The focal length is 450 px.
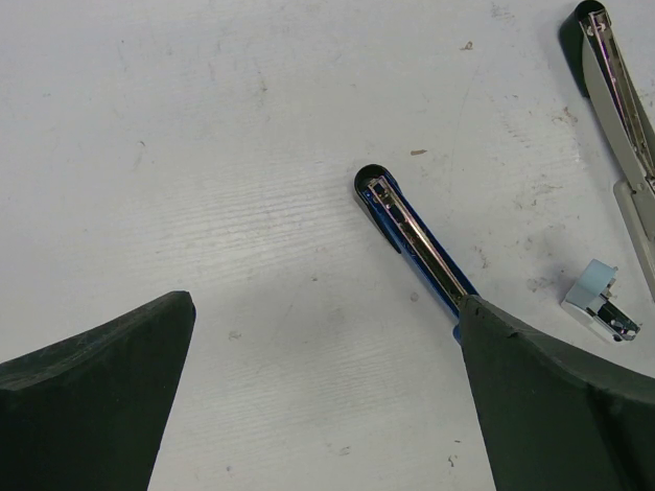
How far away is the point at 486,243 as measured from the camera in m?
0.348

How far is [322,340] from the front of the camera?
0.338m

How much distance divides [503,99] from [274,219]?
0.201 metres

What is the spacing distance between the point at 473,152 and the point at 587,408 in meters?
0.304

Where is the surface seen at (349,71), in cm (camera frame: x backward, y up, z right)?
(-34.2, 13.1, 1.7)

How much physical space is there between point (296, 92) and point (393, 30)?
0.089 metres

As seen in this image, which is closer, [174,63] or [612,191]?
[174,63]

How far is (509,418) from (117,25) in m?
0.360

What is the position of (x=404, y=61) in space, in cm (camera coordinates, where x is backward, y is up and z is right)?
(-34.5, 14.1, 5.9)

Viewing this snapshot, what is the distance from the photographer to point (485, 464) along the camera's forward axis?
1.132 feet

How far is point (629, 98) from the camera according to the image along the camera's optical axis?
32.7 centimetres

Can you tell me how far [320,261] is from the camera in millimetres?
339

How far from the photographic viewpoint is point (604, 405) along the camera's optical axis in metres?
0.066

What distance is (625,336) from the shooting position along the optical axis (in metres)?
0.337

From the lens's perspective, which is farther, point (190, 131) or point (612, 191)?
point (612, 191)

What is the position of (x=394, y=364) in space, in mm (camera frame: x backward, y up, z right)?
(-341, -90, 51)

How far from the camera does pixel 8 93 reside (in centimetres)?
32.5

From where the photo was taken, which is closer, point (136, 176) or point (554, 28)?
point (136, 176)

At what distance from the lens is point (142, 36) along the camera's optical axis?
332 millimetres

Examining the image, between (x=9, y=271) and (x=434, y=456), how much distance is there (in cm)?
34.0

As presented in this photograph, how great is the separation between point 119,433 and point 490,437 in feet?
0.299
